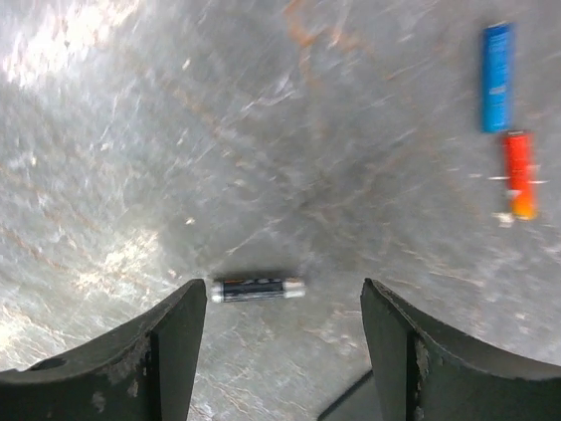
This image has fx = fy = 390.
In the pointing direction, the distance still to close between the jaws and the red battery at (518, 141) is 61 millimetres.
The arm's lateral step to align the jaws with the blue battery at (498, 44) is 89 millimetres right.
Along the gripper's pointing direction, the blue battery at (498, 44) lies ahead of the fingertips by 78 millimetres.
